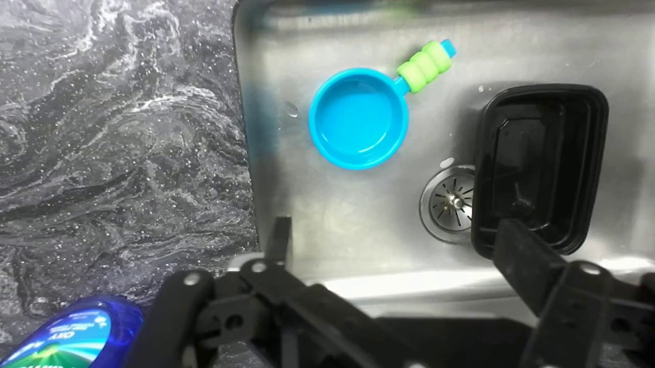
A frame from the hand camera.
Operator: Is the camera more than 1 m away from the black bowl at pixel (537, 168)? Return a boolean.
Robot: False
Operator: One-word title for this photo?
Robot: Sink
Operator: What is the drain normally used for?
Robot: Letting water out
Operator: Looking at this photo, what's the depth of the soap bottle at pixel (66, 337)? Give it in m. Digits only.
Robot: 0.320
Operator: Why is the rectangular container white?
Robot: The rectangular container is actually black, not white.
Operator: Estimate the camera's range to the green-handled blue bowl at pixel (358, 118). Give it in m. Digits only.
Robot: 0.474
